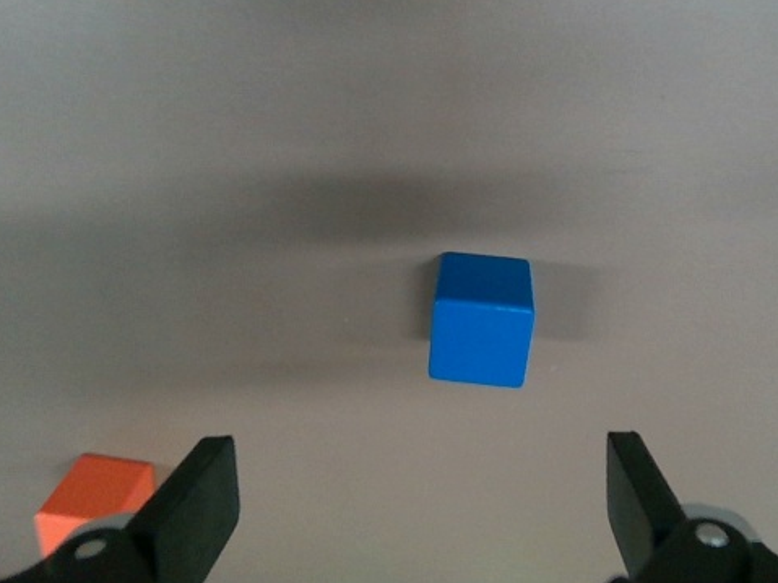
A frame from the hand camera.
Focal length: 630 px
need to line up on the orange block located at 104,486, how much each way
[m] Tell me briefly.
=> Roughly 0.223 metres left and 0.147 metres down.
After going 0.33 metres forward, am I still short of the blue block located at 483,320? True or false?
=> false
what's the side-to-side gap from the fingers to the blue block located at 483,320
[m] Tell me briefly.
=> My estimate is 0.022 metres right.
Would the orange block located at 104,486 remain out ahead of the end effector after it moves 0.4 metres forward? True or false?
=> false
